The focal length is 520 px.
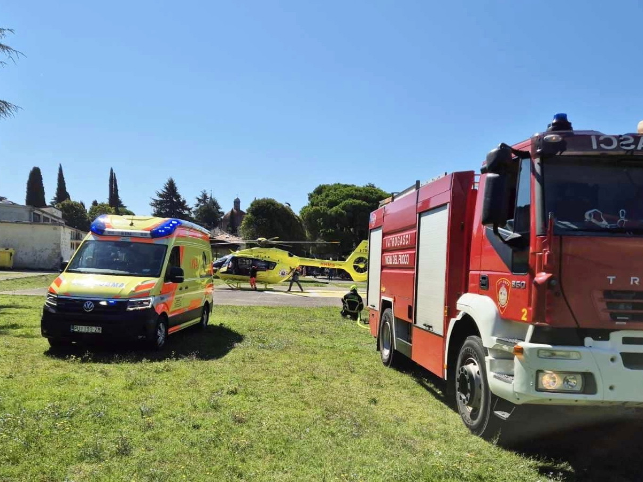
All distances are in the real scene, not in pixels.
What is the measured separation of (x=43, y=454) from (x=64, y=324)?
15.5ft

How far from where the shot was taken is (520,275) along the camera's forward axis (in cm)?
440

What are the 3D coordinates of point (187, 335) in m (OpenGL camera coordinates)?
(-2.92, -2.08, -11.35)

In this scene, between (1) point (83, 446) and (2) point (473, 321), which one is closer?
(1) point (83, 446)

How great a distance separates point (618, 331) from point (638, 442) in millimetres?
1789

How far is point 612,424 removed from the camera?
5527 mm

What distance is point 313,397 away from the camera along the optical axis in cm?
647

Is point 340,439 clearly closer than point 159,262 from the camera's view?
Yes

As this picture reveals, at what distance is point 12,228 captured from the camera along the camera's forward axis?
1464 inches

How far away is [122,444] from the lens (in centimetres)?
449

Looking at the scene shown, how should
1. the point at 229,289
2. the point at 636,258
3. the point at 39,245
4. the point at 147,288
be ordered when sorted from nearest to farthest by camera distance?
1. the point at 636,258
2. the point at 147,288
3. the point at 229,289
4. the point at 39,245

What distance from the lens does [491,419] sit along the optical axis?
16.0ft

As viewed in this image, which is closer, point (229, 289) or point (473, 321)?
point (473, 321)

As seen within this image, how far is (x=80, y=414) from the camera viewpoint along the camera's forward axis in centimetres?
534

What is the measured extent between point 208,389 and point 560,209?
4.70 m

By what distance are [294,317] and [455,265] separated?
411 inches

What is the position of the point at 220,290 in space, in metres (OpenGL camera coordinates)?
(-5.38, -2.67, -27.68)

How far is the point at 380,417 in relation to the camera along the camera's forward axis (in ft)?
18.8

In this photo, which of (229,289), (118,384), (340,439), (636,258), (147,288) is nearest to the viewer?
(636,258)

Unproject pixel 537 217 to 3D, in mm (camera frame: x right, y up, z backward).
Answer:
(1826, 196, -4306)

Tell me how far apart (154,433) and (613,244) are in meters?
4.40

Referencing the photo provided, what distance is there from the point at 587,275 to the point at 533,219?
24.6 inches

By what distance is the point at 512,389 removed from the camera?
4.25m
